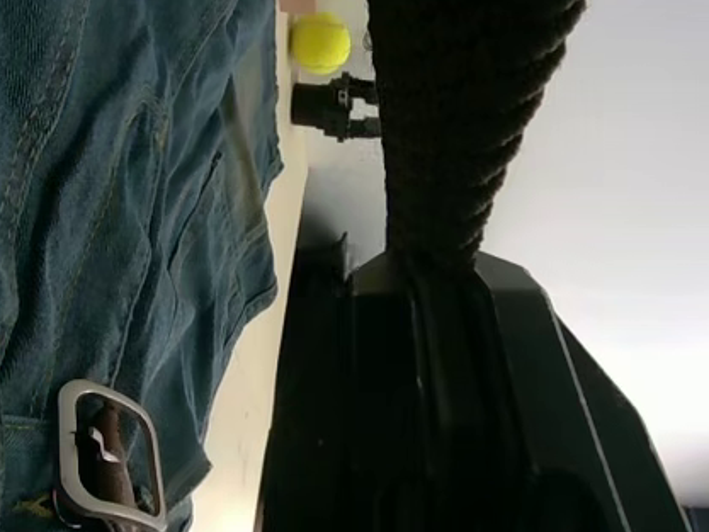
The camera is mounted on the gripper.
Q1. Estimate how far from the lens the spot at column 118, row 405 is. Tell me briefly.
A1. Approximately 9.0 inches.

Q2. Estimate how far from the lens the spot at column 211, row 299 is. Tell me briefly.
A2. Approximately 14.7 inches.

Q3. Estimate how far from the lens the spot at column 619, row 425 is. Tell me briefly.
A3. Approximately 2.4 inches.

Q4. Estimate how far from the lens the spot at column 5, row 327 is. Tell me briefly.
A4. Approximately 6.8 inches.

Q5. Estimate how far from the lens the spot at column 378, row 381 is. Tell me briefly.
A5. Approximately 2.6 inches.

